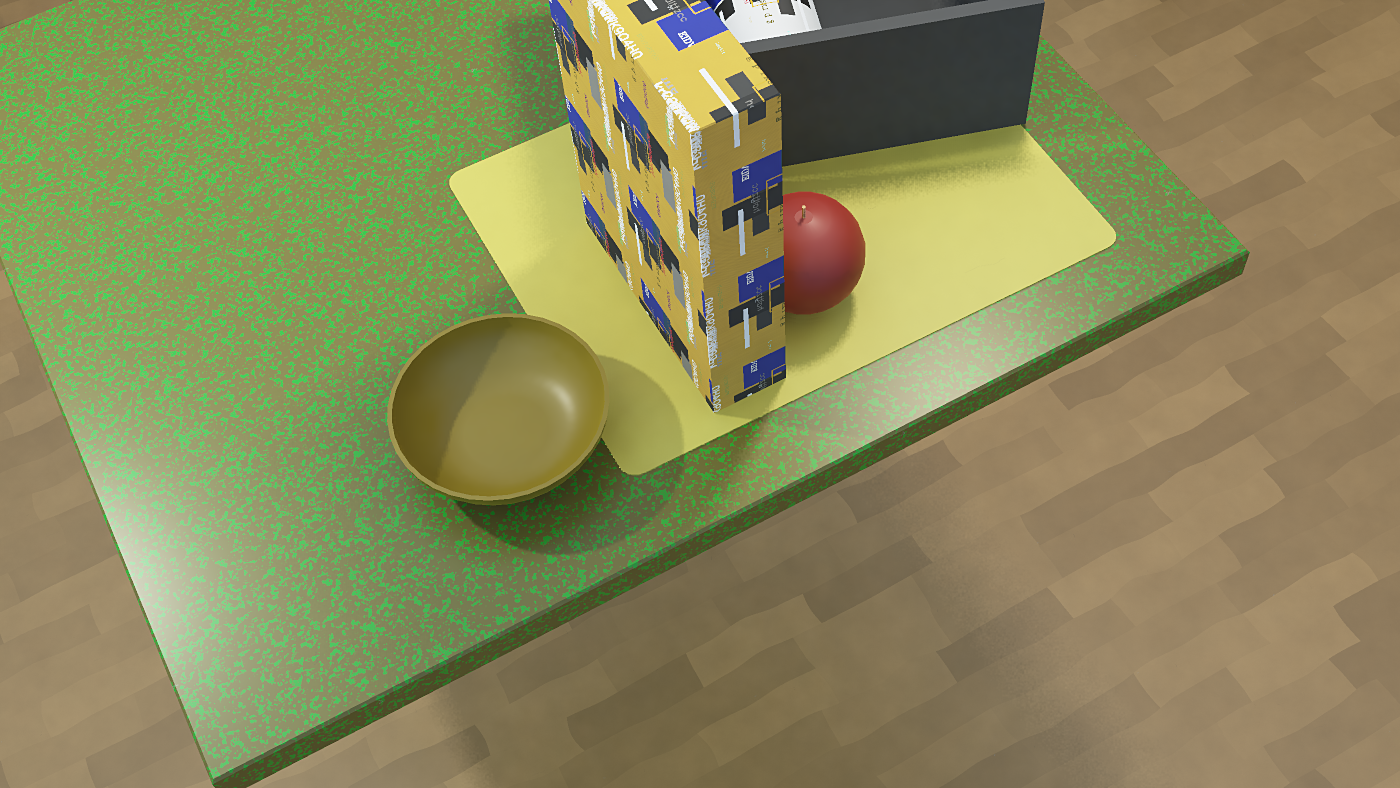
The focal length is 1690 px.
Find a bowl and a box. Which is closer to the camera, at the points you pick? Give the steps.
Bowl: pixel (498, 408), depth ~ 112.5 cm
Box: pixel (682, 179), depth ~ 94.3 cm
Comparison: 94.3 < 112.5
Closer: box
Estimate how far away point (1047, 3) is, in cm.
231.2
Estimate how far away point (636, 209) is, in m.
1.07
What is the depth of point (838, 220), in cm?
111.2
